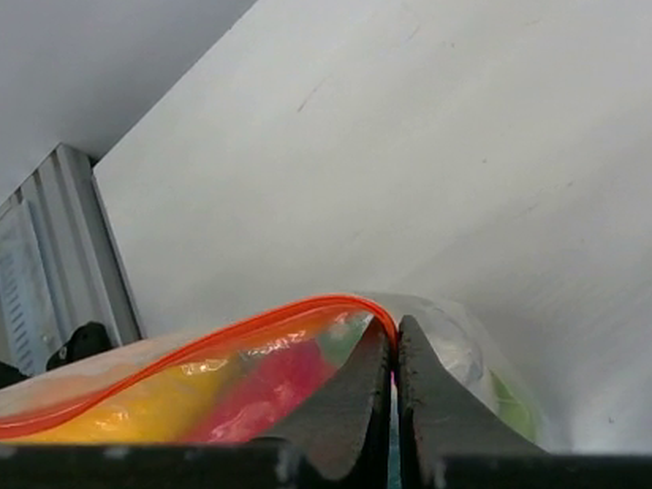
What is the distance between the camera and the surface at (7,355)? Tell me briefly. Approximately 60.2 centimetres.
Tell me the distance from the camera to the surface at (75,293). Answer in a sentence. It's roughly 56.9 centimetres from the lens.
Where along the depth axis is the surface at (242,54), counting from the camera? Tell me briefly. Around 54.6 centimetres.
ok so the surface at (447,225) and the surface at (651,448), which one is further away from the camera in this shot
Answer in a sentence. That would be the surface at (447,225).
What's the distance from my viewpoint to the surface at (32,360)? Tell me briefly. Looks like 57.6 centimetres.
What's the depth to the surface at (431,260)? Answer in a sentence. The surface at (431,260) sits about 38.0 centimetres away.
